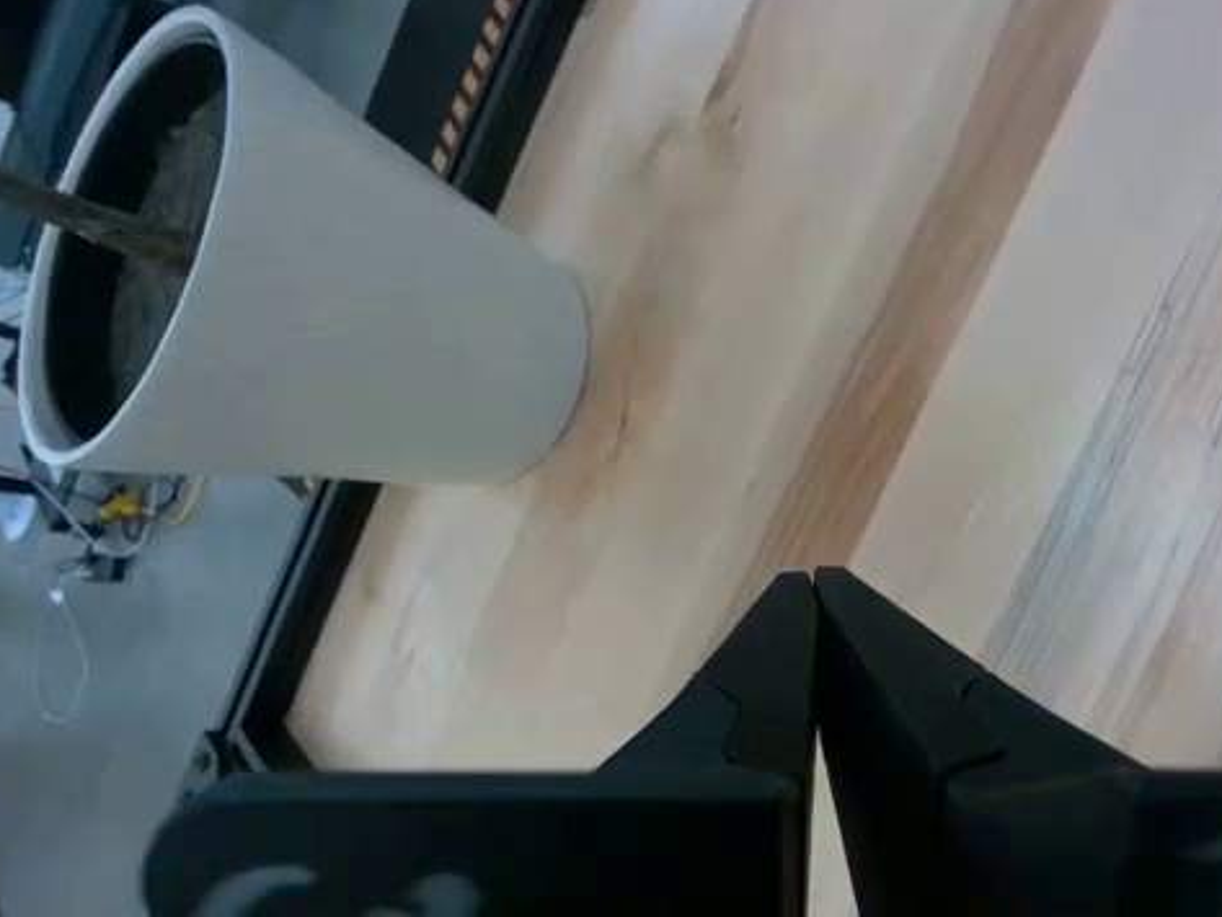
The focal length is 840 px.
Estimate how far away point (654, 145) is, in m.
0.312
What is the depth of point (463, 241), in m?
0.260
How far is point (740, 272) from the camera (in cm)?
27.7
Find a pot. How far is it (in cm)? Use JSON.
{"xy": [373, 352], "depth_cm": 23.4}
